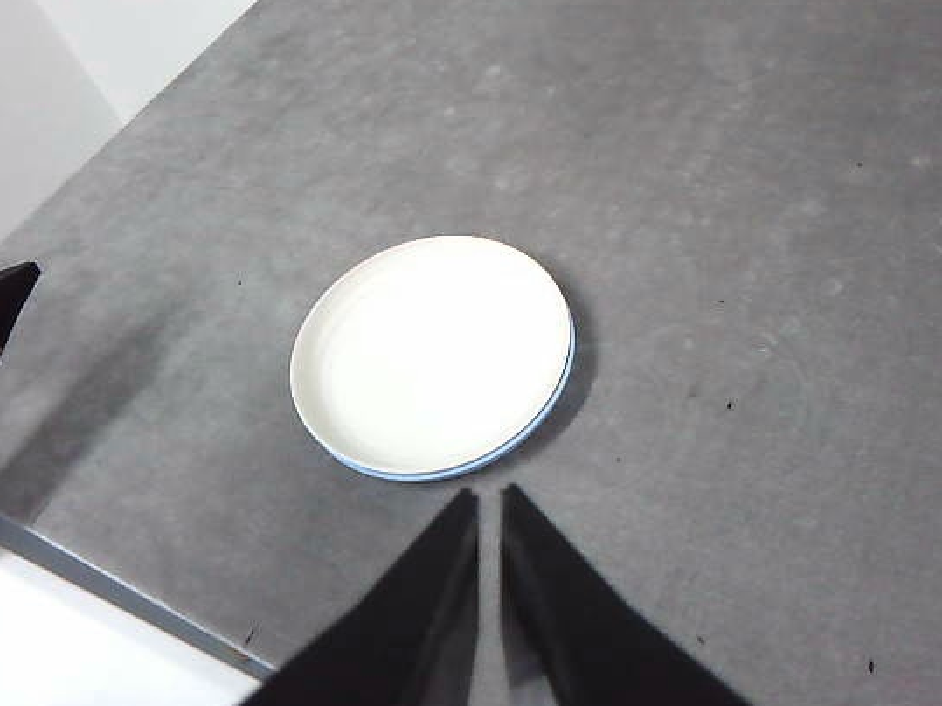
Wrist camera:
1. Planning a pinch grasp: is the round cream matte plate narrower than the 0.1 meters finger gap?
no
